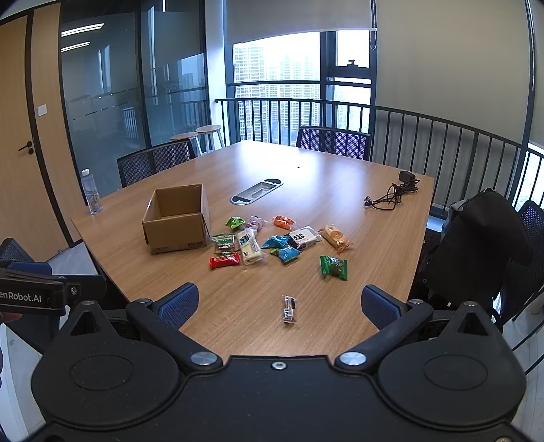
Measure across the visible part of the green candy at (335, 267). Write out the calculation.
Real size ≈ 6.3 cm
Endpoints: (320, 264), (347, 270)
Size in pixels = √((347 - 320)² + (270 - 264)²) = 28 px
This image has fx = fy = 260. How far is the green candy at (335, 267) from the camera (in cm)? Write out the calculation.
Depth = focal length × real size / size in pixels = 260 × 6.3 / 28 = 58.5 cm
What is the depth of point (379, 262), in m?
0.58
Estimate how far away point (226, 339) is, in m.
0.41
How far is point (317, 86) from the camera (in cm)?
216.3
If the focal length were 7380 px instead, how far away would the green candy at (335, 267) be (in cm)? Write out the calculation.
Depth = focal length × real size / size in pixels = 7380 × 6.3 / 28 = 1660.5 cm
